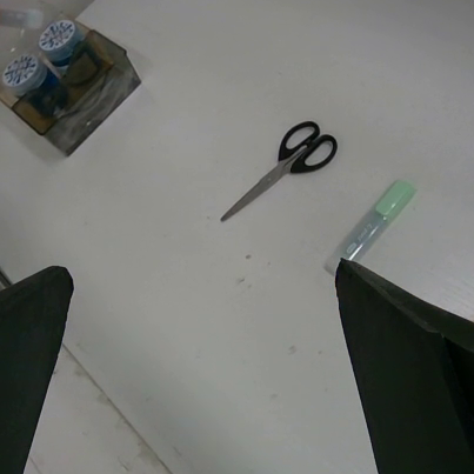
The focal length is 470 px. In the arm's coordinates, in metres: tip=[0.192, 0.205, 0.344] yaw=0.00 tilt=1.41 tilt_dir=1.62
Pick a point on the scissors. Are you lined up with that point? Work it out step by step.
Scissors: pixel (293, 158)
Going straight down, the gripper lands at: (318, 406)
Gap right in the picture: about 0.002 m
Gap up in the picture: about 0.262 m
Picture right, in the arm's axes = (cos(yaw), sin(yaw)) = (cos(0.00), sin(0.00)) = (1.000, 0.000)
Picture up, in the arm's axes = (-sin(yaw), cos(yaw)) = (0.000, 1.000)
Move = gap right * picture right + gap up * picture up = 0.002 * (1.000, 0.000) + 0.262 * (0.000, 1.000) = (0.002, 0.262) m
Target = tip + move = (0.192, 0.205) + (0.002, 0.262) = (0.194, 0.467) m
Length of the move = sqrt(0.002^2 + 0.262^2) = 0.262 m
Lined up (within 0.02 m)? 0.262 >= 0.02, so no
